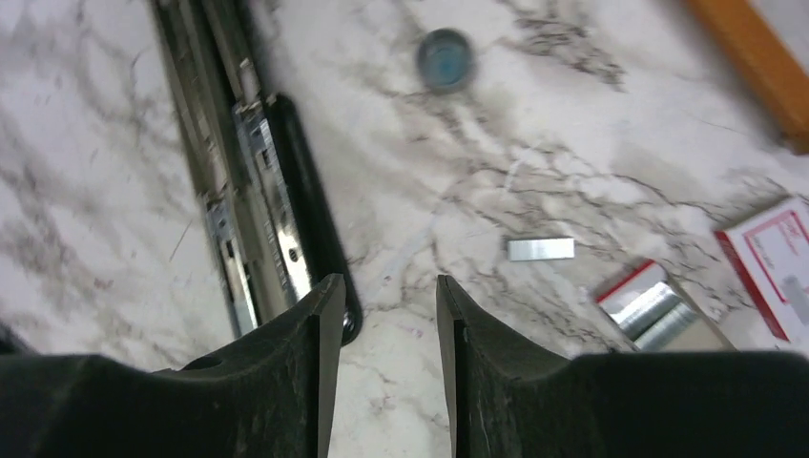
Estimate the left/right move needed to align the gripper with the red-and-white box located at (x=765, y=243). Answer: 19.3 centimeters to the right.
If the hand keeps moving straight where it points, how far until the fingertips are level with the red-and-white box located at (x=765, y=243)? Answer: 5.1 centimeters.
